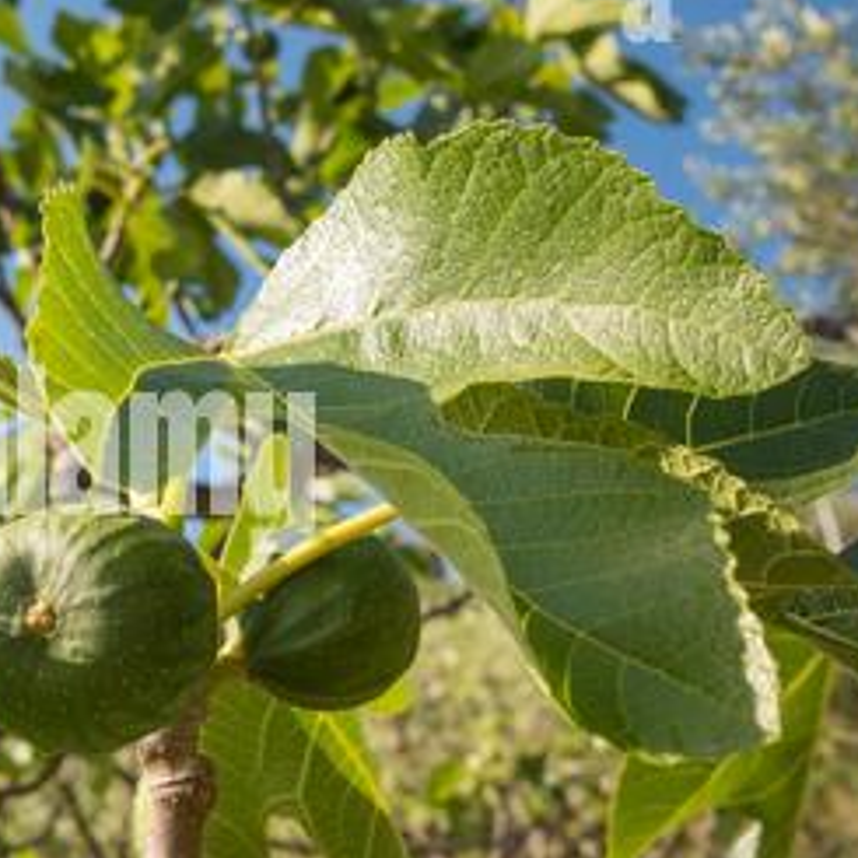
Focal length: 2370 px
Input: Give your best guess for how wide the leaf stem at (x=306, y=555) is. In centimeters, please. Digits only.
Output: 0.4
